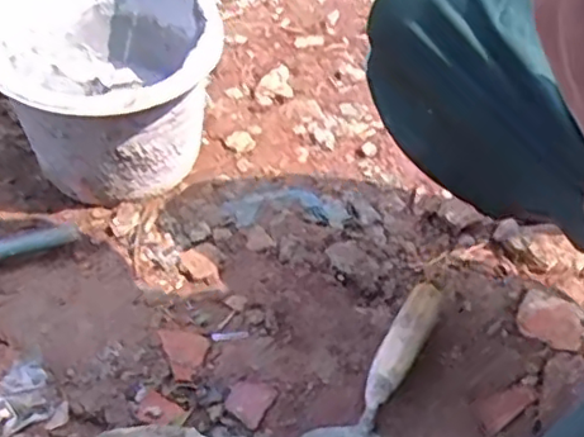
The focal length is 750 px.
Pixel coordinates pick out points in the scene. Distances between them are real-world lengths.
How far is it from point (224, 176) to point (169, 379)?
0.968ft

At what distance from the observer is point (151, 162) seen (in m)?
0.815

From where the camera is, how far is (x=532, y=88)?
1.683 ft

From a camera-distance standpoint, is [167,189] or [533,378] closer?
[533,378]

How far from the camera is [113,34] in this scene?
93.0 cm

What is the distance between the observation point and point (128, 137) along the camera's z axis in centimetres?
76.6

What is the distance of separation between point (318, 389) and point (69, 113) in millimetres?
354

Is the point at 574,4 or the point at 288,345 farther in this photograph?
the point at 288,345

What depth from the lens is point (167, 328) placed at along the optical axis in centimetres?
73.3

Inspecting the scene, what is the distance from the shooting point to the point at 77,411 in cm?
69.0

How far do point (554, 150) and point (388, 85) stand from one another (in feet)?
0.535

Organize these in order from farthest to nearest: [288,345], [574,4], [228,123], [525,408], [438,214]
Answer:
[228,123] > [438,214] > [288,345] > [525,408] > [574,4]

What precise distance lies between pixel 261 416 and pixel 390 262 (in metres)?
0.230

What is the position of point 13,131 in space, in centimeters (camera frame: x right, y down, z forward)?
(-36.6, -11.5, 96.8)

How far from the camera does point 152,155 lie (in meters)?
0.804

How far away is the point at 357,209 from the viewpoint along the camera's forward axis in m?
0.856

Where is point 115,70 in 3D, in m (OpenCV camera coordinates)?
(-0.224, -0.188, 0.946)

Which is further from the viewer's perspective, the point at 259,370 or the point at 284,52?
the point at 284,52

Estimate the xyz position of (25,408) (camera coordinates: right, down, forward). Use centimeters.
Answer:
(-25.7, 18.3, 70.1)

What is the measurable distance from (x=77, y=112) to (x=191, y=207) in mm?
191

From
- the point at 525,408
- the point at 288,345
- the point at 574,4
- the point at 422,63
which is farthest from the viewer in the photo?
the point at 288,345

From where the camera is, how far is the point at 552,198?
1.861 ft

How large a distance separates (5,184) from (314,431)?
0.492 metres
